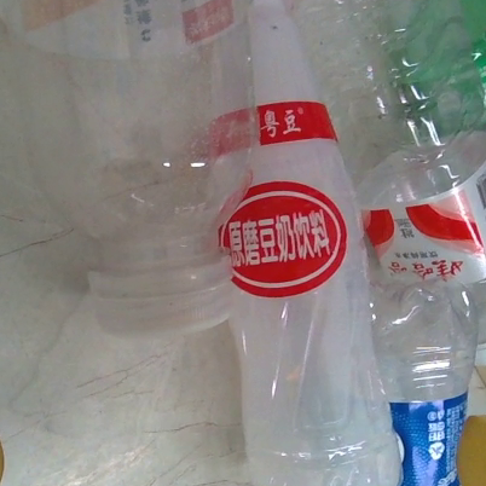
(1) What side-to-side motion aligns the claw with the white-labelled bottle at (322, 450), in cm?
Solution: My estimate is 3.1 cm right.
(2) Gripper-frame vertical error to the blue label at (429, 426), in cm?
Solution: Move 6.7 cm down.
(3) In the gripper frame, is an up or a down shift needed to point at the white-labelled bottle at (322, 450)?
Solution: Go down.
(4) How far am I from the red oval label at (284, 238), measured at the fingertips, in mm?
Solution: Close to 75 mm.
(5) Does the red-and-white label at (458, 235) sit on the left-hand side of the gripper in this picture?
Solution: no
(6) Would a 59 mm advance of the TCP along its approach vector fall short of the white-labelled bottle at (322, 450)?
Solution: no
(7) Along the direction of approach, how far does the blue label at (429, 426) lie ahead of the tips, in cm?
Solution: Around 7.1 cm forward.
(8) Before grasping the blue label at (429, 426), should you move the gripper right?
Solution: yes
